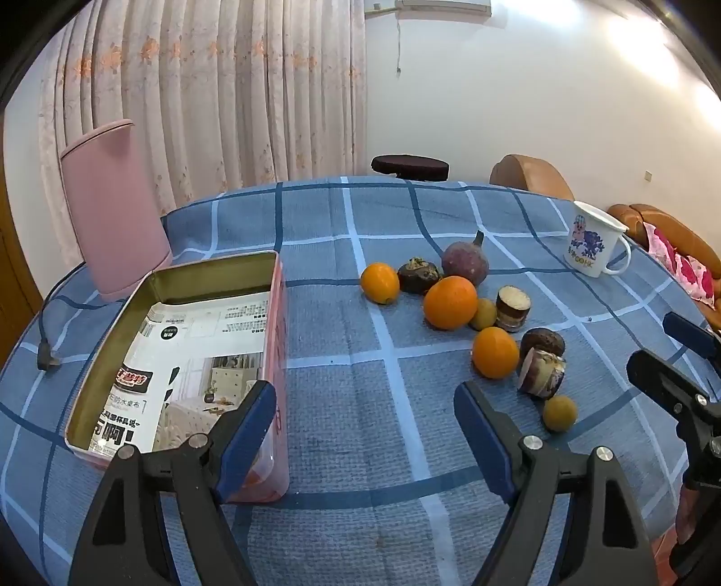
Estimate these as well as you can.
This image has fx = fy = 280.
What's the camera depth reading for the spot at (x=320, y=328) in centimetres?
About 23.2 cm.

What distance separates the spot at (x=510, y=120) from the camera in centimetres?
About 175.2 cm.

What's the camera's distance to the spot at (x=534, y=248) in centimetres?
About 37.2 cm.

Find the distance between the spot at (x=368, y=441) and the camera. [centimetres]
About 15.5 cm.

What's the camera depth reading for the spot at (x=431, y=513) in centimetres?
About 11.6 cm.

